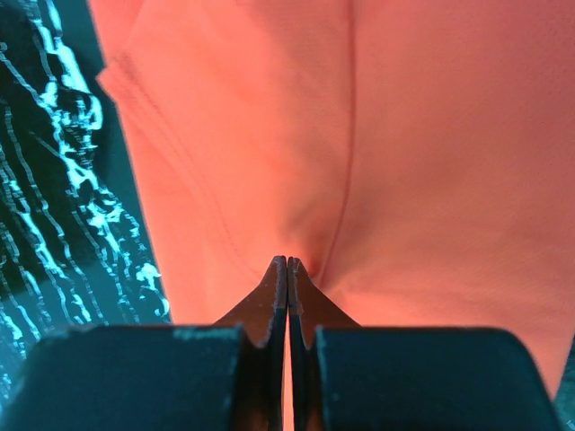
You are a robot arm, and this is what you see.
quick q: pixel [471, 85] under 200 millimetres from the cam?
Yes
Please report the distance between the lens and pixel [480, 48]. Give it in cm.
10.9 centimetres
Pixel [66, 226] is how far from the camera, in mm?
272 millimetres
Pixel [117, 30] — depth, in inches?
6.6 inches
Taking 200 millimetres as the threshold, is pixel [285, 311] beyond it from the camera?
No
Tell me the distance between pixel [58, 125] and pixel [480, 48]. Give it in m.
0.240 metres
